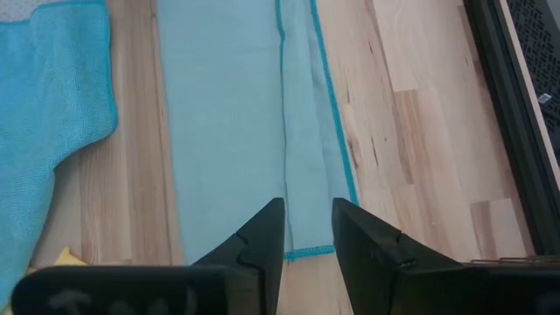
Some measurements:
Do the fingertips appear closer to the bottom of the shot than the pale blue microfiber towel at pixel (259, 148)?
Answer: Yes.
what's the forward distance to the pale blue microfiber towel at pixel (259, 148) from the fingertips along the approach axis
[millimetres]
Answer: 157 millimetres in the pointing direction.
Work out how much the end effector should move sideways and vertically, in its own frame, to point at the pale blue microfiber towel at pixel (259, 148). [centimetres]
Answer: Move the gripper 3.1 centimetres to the left and 2.8 centimetres down.
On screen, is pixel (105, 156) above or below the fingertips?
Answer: In the photo, pixel (105, 156) is above the fingertips.
